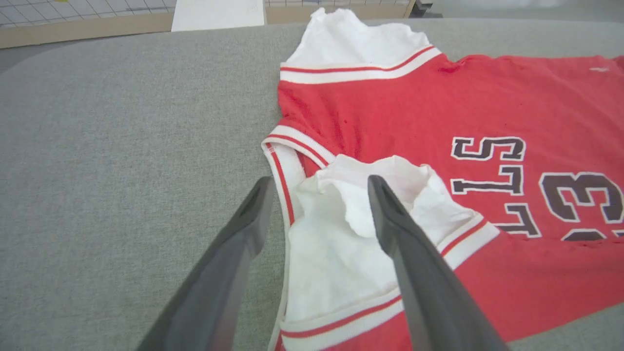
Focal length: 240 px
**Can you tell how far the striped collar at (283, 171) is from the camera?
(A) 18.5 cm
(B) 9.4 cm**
A

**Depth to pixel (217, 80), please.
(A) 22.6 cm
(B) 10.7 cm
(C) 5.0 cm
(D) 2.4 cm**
A

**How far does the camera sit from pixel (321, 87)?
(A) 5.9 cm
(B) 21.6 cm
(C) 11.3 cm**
B

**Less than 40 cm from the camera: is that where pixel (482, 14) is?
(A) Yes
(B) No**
B

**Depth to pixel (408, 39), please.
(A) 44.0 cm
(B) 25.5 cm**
B

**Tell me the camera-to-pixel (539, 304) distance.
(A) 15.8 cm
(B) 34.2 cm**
A

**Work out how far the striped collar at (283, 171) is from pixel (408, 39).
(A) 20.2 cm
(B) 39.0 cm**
A

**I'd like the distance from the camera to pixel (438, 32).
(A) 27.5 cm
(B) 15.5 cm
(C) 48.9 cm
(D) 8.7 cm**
A

